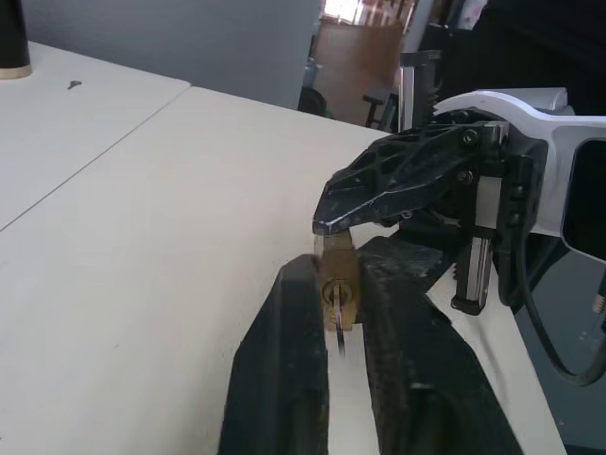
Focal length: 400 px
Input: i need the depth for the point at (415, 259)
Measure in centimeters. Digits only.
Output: 13.5
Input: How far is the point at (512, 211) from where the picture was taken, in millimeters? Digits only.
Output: 138
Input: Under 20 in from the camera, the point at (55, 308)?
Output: Yes.
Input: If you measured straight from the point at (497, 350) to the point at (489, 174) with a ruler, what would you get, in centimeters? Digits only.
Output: 19.2
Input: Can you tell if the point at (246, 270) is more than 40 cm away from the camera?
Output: No.
